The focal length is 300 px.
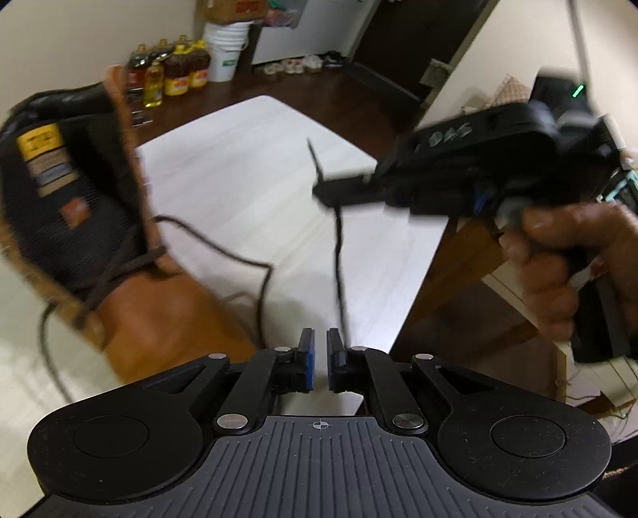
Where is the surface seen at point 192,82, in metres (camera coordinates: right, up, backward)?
(-0.785, 1.098, -1.511)

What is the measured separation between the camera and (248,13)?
4.658 feet

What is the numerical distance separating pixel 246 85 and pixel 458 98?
143.4 centimetres

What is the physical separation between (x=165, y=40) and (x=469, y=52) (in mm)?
1850

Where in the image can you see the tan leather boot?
(160,319)

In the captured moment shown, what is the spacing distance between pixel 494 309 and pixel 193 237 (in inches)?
65.62

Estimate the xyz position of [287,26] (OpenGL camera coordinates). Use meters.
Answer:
(-0.234, 1.798, -1.790)

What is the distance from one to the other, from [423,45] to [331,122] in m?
1.882

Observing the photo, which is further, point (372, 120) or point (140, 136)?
point (372, 120)

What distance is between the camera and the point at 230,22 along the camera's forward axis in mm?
1395

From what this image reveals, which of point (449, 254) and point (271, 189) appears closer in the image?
point (271, 189)

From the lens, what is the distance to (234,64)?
1.719 m

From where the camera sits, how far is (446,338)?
4.096 ft

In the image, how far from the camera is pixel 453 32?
2.238 metres

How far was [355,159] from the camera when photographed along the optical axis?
0.502 metres

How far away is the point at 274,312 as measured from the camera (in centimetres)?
30.3

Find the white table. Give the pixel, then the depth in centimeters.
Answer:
[247, 167], 40.5 centimeters

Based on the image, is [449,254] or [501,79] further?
[501,79]

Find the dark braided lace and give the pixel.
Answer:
(339, 255)

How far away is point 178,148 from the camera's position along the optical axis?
15.10 inches
